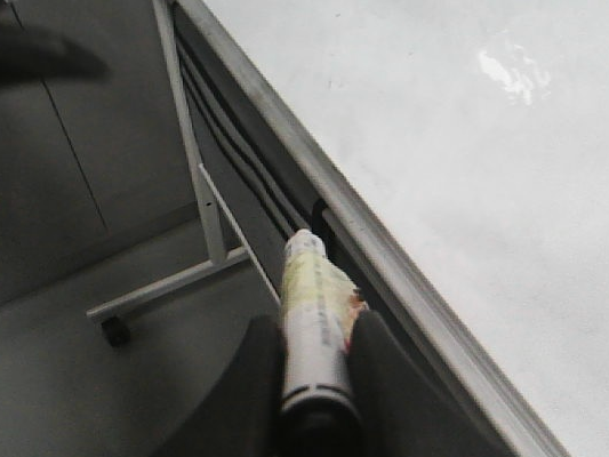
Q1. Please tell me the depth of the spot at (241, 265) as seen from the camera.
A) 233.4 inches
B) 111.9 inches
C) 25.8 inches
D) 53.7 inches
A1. D

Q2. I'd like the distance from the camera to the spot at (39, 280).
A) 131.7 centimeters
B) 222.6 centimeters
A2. A

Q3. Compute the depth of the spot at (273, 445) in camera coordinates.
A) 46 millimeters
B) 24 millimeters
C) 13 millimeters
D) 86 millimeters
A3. D

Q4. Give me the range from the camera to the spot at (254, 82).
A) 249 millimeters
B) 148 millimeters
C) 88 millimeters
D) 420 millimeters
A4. D

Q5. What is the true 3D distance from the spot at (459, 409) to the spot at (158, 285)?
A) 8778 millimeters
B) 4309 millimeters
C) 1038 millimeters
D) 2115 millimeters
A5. C

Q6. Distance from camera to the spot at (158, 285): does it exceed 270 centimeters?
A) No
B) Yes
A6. A

